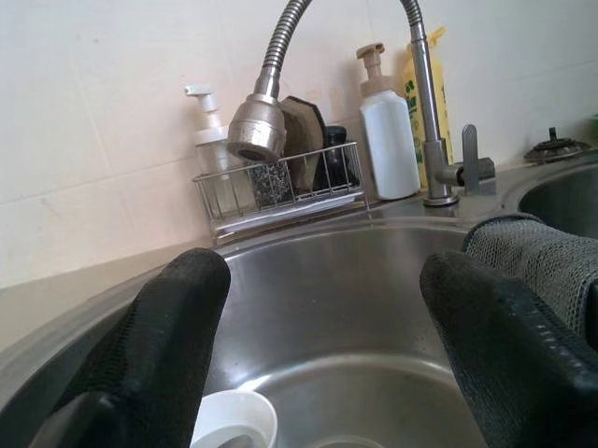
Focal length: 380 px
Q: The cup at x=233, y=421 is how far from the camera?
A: 36.7 cm
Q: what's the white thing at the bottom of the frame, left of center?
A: a white cup or mug
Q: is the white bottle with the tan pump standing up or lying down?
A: It's standing upright.
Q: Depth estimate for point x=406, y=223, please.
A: 41.6 cm
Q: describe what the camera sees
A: A stainless steel sink with a white cup-like item in it, a flexible-neck faucet, a wire rack and pump bottles along the back, and dark gripper fingers in the foreground.
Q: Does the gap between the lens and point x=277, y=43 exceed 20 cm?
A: Yes
